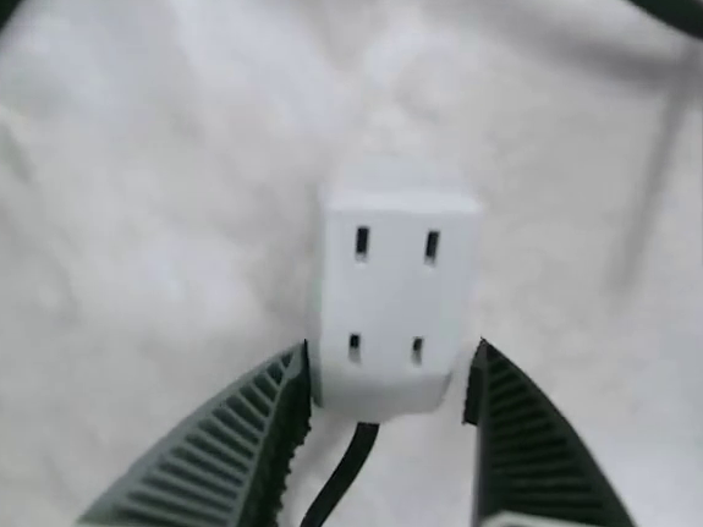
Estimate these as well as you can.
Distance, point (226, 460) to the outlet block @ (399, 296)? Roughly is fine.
~0.04 meters.
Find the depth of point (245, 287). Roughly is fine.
~0.12 meters.
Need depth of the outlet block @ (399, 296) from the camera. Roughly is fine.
~0.10 meters.
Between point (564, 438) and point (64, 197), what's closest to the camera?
Point (564, 438).
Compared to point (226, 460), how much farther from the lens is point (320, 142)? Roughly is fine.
~0.02 meters.
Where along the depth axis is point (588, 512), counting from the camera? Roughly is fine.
~0.08 meters.
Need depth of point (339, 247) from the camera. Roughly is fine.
~0.10 meters.
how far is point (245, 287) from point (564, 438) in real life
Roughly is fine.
~0.07 meters.
